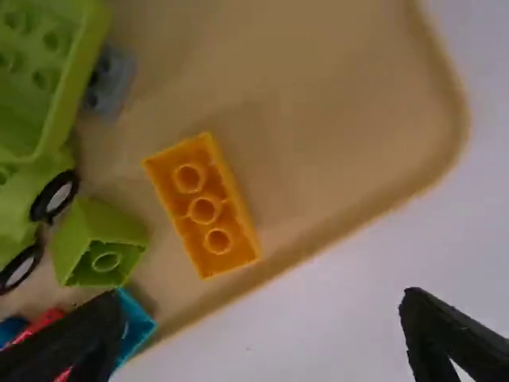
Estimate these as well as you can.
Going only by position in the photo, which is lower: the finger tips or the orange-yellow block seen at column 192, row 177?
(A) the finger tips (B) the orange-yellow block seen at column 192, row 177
(A) the finger tips
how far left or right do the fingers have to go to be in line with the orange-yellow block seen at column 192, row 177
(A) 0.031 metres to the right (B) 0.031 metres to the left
(B) 0.031 metres to the left
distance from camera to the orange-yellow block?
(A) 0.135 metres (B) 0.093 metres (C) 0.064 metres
(A) 0.135 metres
